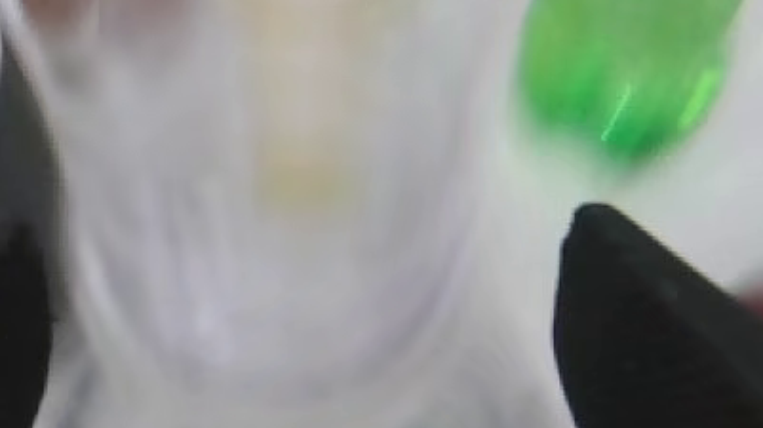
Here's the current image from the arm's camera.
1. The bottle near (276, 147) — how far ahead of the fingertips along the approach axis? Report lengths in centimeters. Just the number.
18.3
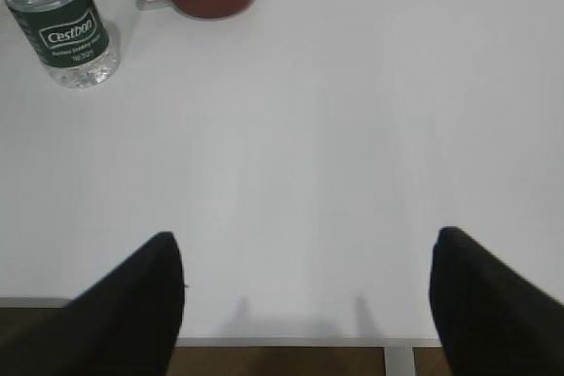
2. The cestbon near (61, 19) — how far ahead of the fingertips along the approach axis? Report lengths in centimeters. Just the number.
27.5
